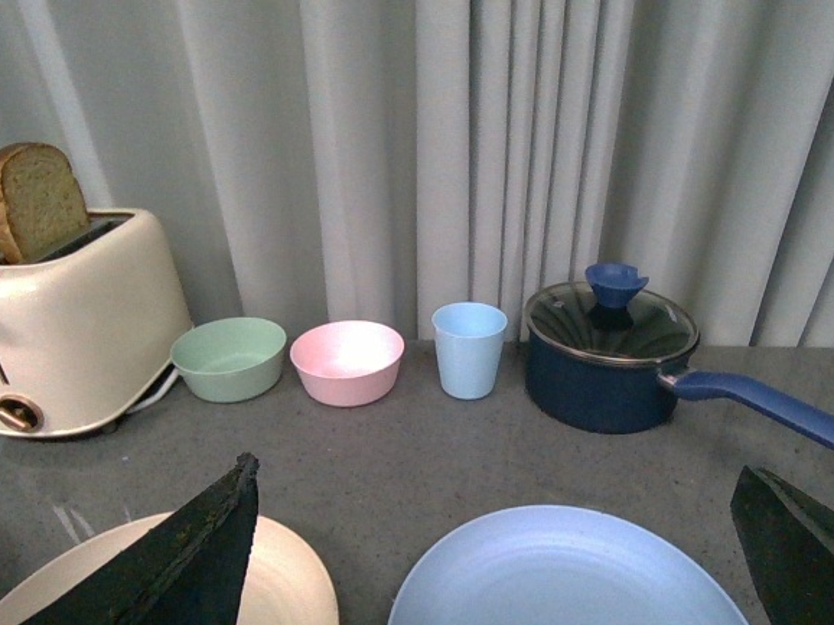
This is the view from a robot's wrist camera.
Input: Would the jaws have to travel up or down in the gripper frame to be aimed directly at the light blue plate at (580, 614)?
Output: Down.
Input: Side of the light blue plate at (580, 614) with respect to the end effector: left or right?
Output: Right.
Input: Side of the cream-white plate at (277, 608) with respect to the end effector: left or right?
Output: Left.
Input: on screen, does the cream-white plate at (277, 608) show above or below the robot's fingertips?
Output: Below.
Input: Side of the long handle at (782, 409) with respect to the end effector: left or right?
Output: Right.
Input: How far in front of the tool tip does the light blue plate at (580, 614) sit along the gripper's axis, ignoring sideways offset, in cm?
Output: 16.8 cm.
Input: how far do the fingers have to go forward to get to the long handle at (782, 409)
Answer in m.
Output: 0.286 m.
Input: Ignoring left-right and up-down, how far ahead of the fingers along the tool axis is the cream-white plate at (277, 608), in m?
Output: 0.164 m.
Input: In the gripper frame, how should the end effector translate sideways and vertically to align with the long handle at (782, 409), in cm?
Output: 25.4 cm right, 18.9 cm down.
